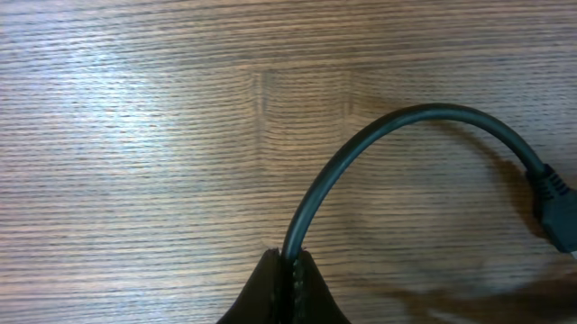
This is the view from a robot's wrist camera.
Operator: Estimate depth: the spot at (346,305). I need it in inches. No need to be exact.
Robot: The spot at (346,305) sits about 5 in away.
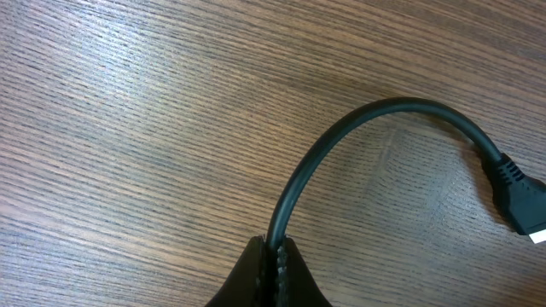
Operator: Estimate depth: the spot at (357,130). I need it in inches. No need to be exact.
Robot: The spot at (357,130) sits about 5 in away.
